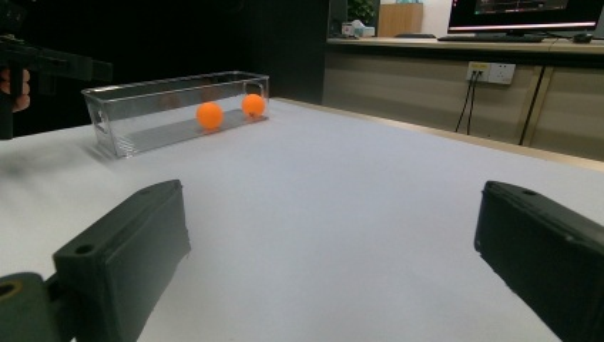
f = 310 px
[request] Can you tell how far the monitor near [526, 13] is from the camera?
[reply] 56.1 inches
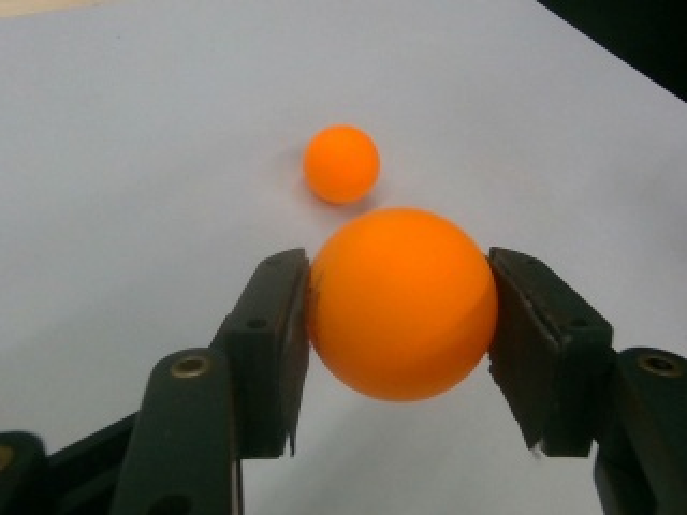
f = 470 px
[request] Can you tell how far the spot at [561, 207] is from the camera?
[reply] 11.7 inches
